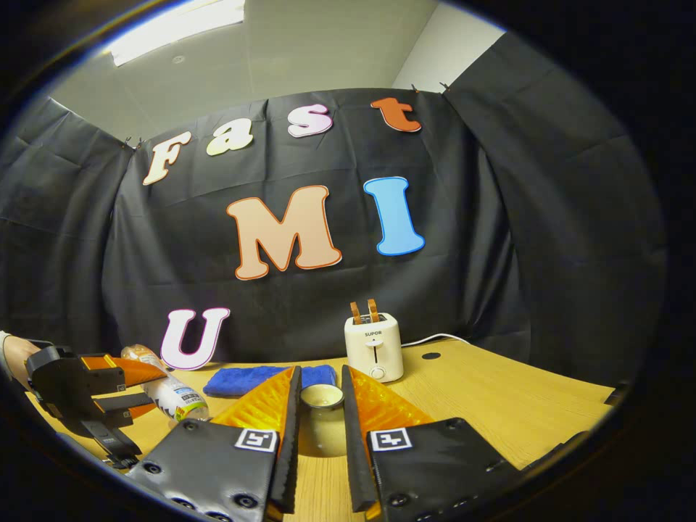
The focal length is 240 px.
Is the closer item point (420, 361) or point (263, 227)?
point (420, 361)

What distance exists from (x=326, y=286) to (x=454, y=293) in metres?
0.423

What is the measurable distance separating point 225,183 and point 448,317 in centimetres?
98.9

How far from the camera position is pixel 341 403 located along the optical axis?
10.5cm

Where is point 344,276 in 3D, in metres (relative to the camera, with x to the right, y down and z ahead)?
(-0.010, 0.056, 0.738)

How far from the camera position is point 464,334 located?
2.280 feet

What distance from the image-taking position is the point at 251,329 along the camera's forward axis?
28.45 inches

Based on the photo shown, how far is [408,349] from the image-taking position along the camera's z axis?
2.304 feet

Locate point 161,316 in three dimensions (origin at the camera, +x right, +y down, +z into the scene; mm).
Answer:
(-724, 247, 678)

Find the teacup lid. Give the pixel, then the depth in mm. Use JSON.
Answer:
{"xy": [322, 419], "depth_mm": 96}

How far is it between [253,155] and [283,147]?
13.1 centimetres

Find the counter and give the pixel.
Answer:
(510, 405)

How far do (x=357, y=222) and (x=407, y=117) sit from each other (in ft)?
2.301

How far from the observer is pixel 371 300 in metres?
0.590

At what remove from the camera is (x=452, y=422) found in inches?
2.56

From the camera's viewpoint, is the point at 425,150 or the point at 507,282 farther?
the point at 425,150

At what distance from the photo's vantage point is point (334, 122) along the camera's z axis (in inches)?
35.04

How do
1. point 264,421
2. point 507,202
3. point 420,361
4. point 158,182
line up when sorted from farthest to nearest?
point 158,182
point 507,202
point 420,361
point 264,421

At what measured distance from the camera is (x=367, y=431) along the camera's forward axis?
0.069 meters
